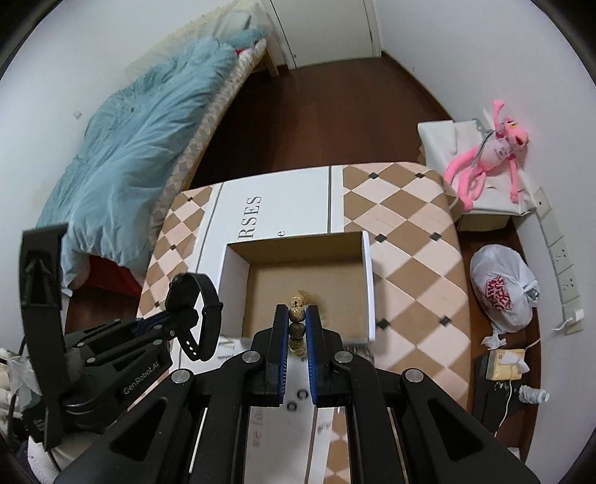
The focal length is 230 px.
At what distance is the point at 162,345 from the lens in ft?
0.390

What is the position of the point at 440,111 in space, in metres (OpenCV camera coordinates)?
(0.838, -0.823, 0.952)

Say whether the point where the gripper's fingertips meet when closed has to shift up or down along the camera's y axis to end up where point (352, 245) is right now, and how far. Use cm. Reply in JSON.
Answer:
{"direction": "up", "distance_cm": 4.6}

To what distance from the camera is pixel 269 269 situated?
33.7 centimetres

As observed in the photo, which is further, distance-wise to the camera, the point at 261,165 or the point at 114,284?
the point at 261,165

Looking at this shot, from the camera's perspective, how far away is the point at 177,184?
1.878 feet

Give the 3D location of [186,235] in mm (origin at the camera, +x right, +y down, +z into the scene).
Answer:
(-221, -36, 424)

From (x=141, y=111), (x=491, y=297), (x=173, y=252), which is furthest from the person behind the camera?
(x=141, y=111)

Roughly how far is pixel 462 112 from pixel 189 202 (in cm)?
121.0

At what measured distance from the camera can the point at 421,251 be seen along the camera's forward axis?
0.940ft

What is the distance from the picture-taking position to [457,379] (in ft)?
0.659

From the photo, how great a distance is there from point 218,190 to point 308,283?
11.44 inches

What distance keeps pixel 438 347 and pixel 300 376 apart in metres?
0.181

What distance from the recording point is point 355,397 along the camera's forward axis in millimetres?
57

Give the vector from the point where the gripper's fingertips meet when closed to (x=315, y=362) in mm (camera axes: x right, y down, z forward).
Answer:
(6, 5, -50)

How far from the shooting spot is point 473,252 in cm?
64.1

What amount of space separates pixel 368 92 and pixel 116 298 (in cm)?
210.4

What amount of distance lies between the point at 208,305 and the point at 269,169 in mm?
1055

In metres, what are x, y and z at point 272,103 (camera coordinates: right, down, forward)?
(-0.174, -1.117, 1.448)

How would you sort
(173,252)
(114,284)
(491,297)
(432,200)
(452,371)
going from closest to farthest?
(452,371), (432,200), (173,252), (491,297), (114,284)

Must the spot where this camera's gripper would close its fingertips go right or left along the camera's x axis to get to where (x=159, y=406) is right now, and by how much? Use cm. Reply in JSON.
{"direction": "left", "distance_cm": 4.4}

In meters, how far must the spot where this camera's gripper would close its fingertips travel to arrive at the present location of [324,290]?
0.177

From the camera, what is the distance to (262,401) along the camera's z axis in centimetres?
6.6

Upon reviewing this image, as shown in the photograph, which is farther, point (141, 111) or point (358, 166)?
point (141, 111)

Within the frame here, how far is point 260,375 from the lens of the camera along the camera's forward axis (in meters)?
0.074

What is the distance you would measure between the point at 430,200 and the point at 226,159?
48.51 inches
